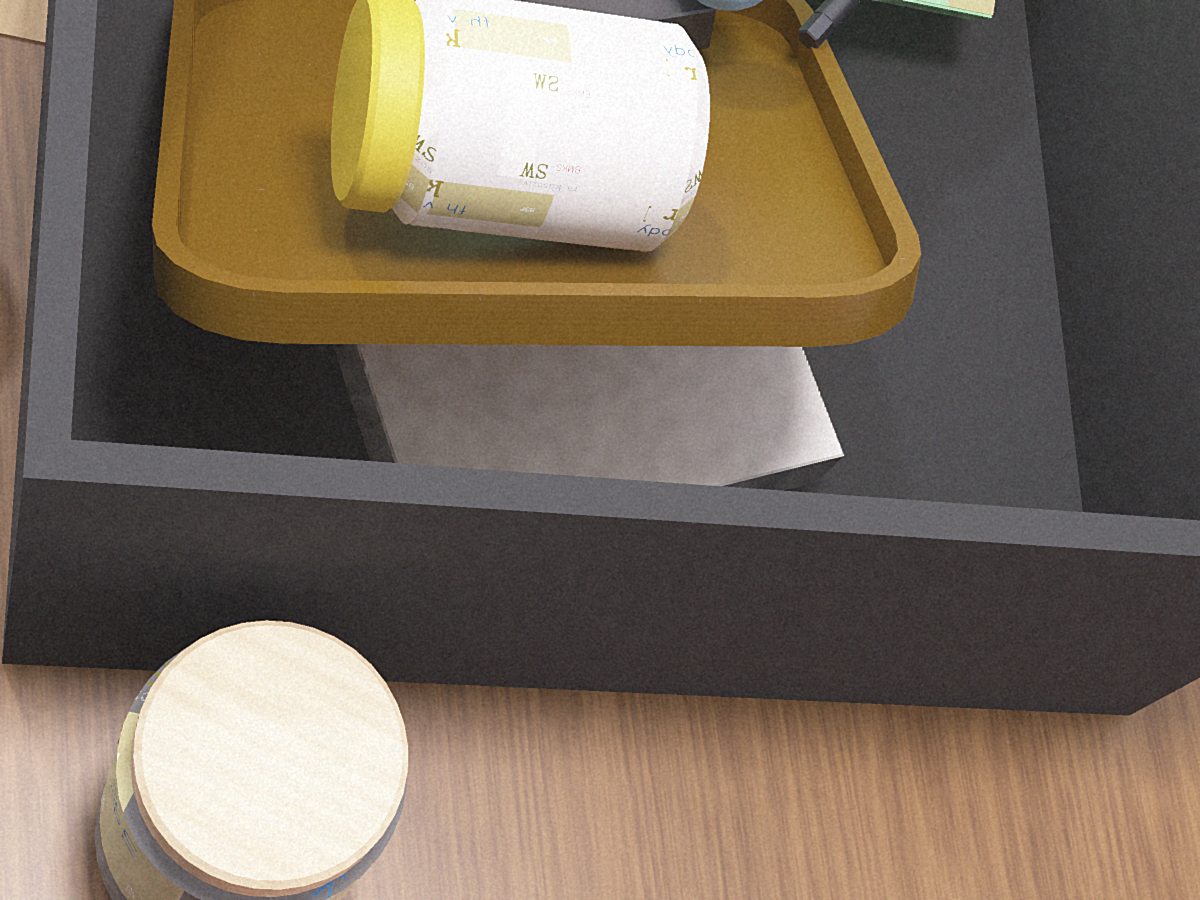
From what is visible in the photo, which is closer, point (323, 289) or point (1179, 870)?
point (323, 289)

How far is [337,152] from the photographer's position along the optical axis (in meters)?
0.668

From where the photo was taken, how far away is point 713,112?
0.778 metres

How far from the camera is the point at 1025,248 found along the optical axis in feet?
2.912

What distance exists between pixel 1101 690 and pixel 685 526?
239 mm

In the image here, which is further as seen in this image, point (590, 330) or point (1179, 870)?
point (1179, 870)

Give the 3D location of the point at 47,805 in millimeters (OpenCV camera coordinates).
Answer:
(-174, 112, 713)

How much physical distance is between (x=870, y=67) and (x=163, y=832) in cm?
44.8

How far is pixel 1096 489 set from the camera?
84.1 centimetres

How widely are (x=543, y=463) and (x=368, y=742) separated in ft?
0.531

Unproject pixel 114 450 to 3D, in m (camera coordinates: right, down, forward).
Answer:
(-0.125, 0.000, 0.581)

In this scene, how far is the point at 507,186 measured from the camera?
642mm

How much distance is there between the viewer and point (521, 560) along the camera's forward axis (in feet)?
2.112

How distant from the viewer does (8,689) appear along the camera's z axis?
0.723m

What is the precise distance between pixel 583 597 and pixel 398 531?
0.081m

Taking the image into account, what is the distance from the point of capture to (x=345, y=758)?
2.059ft

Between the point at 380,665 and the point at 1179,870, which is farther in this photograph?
the point at 1179,870
